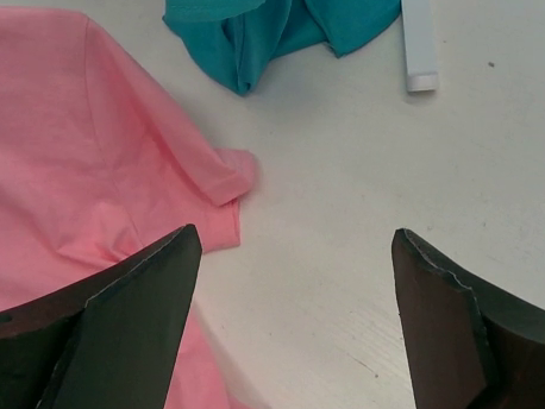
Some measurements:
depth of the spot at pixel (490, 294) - 9.1 cm
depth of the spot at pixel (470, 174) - 41.5 cm
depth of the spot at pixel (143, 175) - 41.4 cm
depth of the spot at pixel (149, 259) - 11.4 cm
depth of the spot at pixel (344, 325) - 38.0 cm
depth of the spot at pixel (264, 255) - 41.7 cm
